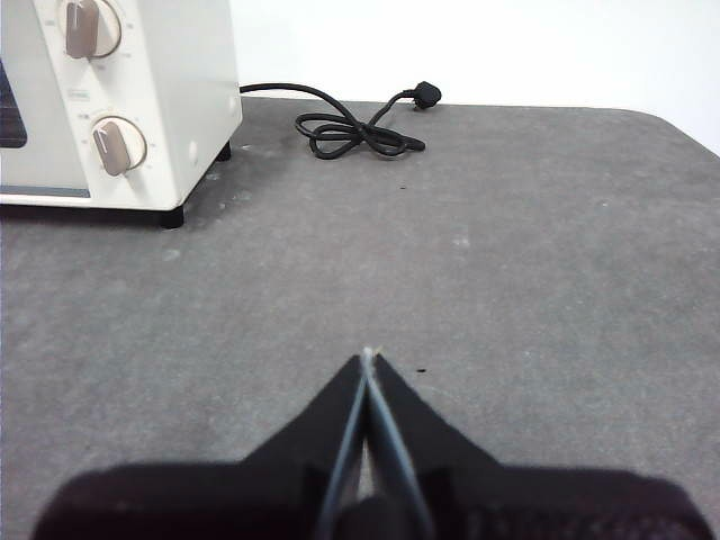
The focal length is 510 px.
Question: Pick the nearer of the surface at [68, 19] and the surface at [190, 55].
Options: the surface at [68, 19] | the surface at [190, 55]
Answer: the surface at [68, 19]

Question: Pick the nearer of the surface at [515, 399] and the surface at [682, 36].
Options: the surface at [682, 36] | the surface at [515, 399]
Answer: the surface at [515, 399]

Question: Pick the nearer of the surface at [411, 251] and the surface at [46, 359].
Options: the surface at [411, 251] | the surface at [46, 359]
Answer: the surface at [46, 359]

